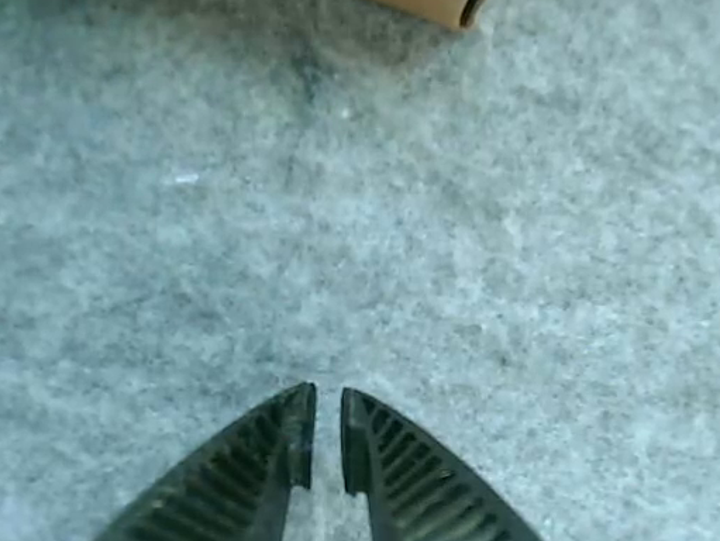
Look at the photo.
From the look of it, the spot at pixel (478, 288) is 13.9 centimetres from the camera.
In the real scene, the spot at pixel (543, 351) and the spot at pixel (416, 469) are separated by 5.3 centimetres, point to point.
Seen from the camera, the spot at pixel (214, 113) lies at a depth of 13.9 centimetres.
The real-world distance between the spot at pixel (227, 186) and the spot at pixel (684, 23) is approximately 11.3 centimetres.
From where the picture was taken, the spot at pixel (519, 355) is about 13.8 centimetres away.
Straight-line distance, the spot at pixel (478, 288) to the spot at pixel (214, 113): 6.9 centimetres.
The spot at pixel (227, 186) appears at a camera distance of 13.7 centimetres.
From the viewpoint of this photo, the spot at pixel (543, 351) is 13.8 centimetres away.
